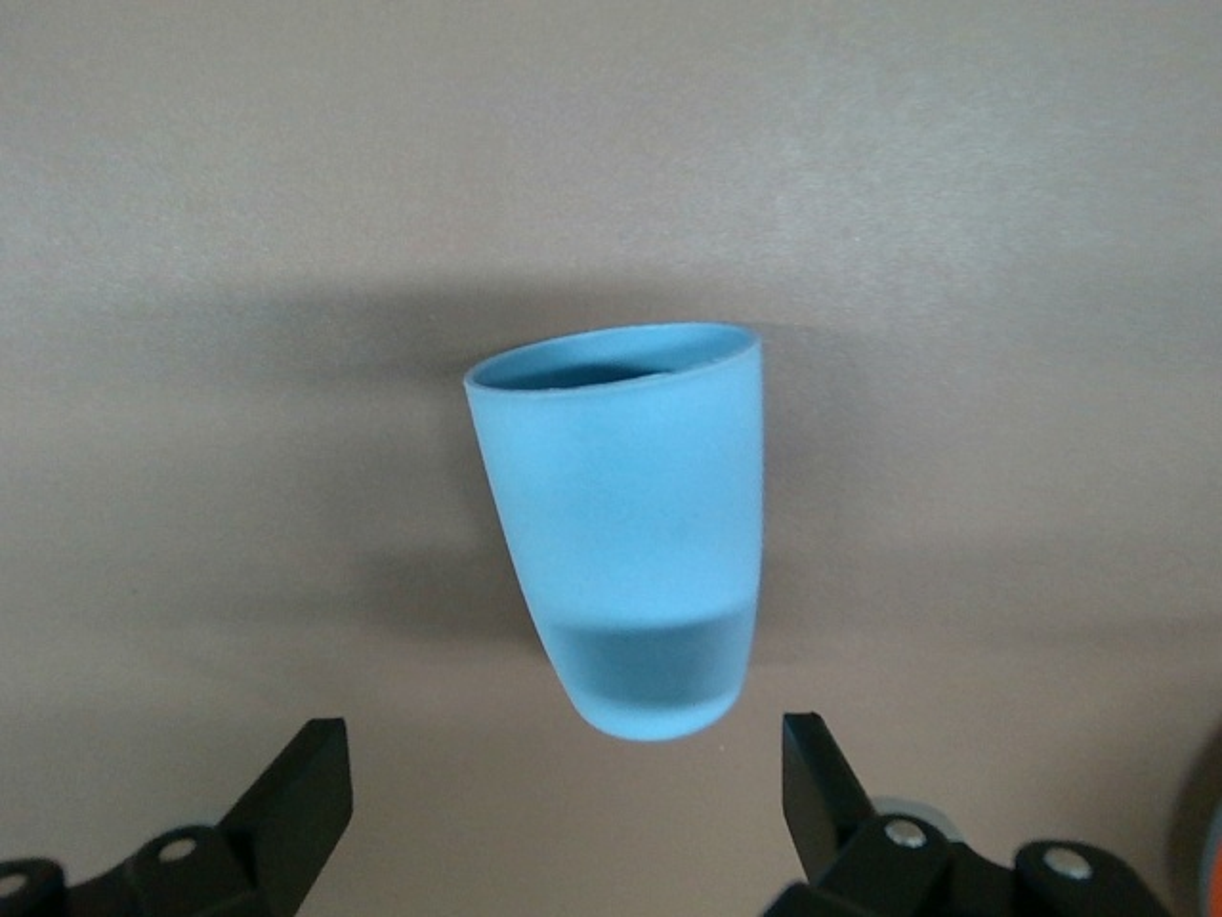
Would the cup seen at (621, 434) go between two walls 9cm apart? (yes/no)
yes
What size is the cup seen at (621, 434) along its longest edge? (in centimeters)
11.4cm
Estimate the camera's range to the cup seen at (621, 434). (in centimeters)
16.2cm
